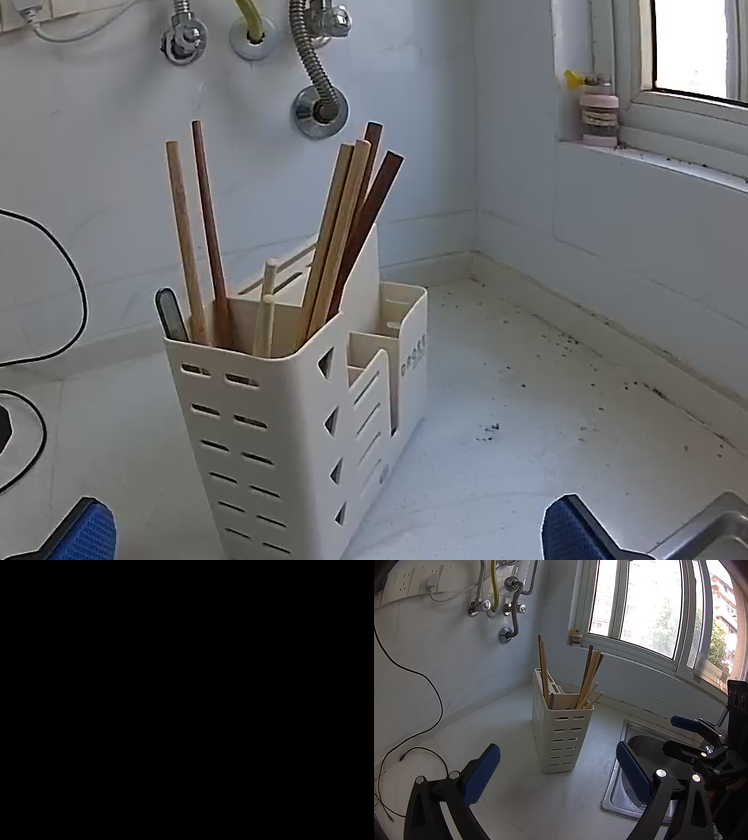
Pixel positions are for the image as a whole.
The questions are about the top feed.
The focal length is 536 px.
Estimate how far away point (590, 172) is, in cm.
48.6
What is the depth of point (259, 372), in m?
0.24
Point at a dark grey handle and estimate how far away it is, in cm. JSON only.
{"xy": [173, 314], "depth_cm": 26.5}
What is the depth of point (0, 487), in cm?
41.1
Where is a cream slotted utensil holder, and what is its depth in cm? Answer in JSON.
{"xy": [280, 449], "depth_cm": 25.7}
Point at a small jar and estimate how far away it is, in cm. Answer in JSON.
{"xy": [598, 111], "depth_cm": 47.4}
